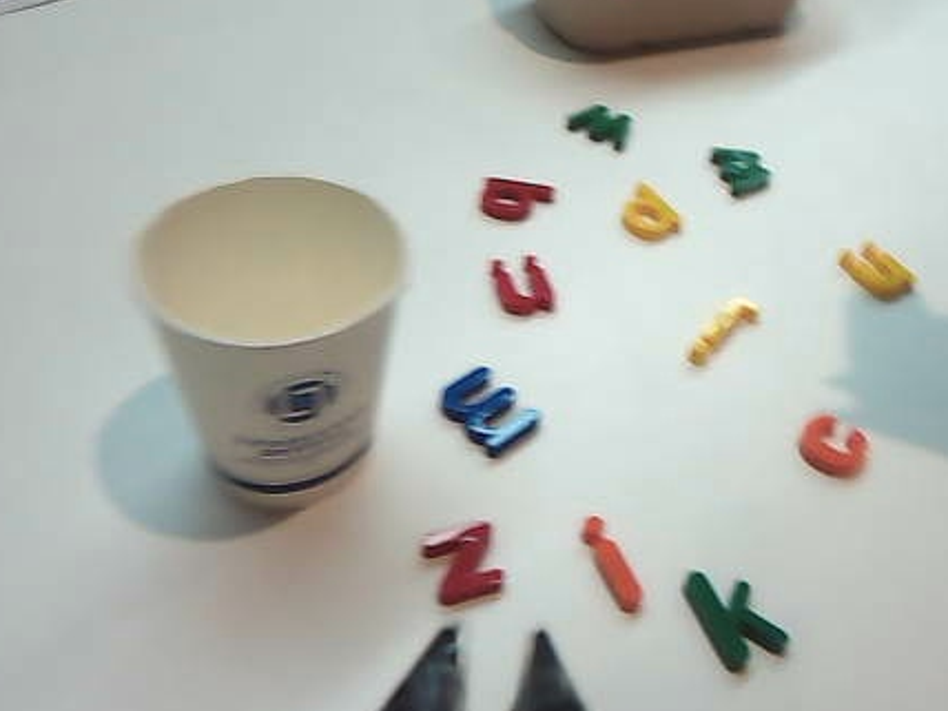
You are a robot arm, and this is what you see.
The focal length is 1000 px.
- The blue logo should sit in the middle of the final image. Trimming is not allowed, only adding canvas: which side, left or right? Format: JSON
- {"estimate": "left"}
- If you slide a card upward over the picture from the bottom, which of the cup or the blue logo disappears later? Format: JSON
- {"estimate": "the cup"}
- If we cropped this photo down to only its left half, would the cup still be in it? Format: JSON
- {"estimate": "yes"}
